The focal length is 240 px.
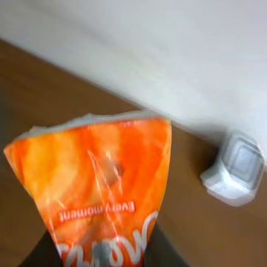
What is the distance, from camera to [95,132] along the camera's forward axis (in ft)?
0.219

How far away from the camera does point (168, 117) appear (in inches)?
24.34

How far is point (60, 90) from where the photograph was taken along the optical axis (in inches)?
20.73

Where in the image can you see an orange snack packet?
(98, 178)

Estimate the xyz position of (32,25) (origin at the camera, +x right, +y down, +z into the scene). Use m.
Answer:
(-0.206, -0.220, 0.469)

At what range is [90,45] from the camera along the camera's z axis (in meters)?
0.481

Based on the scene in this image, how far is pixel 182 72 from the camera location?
49.0cm

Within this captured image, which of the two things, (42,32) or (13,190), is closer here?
(13,190)

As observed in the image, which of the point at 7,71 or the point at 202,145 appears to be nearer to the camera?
the point at 7,71

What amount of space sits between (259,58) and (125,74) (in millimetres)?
252

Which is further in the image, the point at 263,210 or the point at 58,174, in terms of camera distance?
the point at 263,210

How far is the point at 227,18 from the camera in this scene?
0.386m

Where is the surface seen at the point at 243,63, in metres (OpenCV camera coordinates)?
(0.193, -0.124, 0.446)

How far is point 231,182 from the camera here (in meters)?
0.540

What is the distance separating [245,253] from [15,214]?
488 millimetres

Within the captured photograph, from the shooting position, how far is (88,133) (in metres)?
0.067

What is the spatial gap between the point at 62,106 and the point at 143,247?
0.482 m

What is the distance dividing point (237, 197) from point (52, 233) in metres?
0.590
